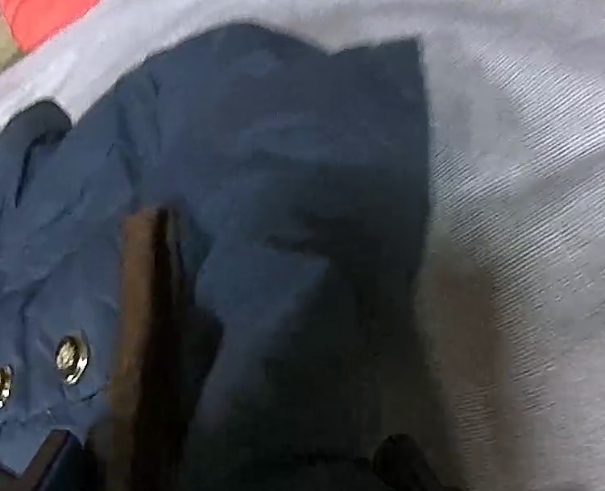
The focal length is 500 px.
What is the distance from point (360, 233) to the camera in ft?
0.39

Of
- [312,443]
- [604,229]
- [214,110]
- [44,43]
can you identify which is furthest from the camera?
[44,43]

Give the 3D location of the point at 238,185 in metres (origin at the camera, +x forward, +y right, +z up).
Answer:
(0.125, -0.016, 0.015)

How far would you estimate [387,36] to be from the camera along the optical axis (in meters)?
0.19

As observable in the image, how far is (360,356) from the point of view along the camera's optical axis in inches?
4.00

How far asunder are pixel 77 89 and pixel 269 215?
347mm

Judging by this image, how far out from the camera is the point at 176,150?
0.16 meters

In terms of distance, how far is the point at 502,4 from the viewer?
16.7 centimetres

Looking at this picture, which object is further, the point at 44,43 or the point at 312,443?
the point at 44,43

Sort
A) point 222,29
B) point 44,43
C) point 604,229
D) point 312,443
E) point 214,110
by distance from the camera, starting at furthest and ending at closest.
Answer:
1. point 44,43
2. point 222,29
3. point 214,110
4. point 604,229
5. point 312,443

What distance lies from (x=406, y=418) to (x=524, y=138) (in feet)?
0.30

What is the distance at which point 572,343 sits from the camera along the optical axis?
110mm

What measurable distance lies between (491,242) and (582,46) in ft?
0.27

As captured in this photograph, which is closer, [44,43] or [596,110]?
[596,110]

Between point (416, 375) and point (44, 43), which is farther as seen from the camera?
point (44, 43)

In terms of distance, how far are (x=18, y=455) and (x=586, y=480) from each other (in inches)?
6.03

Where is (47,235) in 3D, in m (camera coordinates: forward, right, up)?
(0.218, -0.122, 0.007)

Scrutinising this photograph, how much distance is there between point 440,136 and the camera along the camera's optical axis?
0.522 feet

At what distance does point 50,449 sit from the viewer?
8.8 centimetres

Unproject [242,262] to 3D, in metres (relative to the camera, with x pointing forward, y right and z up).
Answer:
(0.110, -0.013, -0.004)

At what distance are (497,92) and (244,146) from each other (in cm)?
8.8

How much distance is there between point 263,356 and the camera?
0.09m

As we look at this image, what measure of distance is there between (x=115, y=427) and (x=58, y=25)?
64.0cm
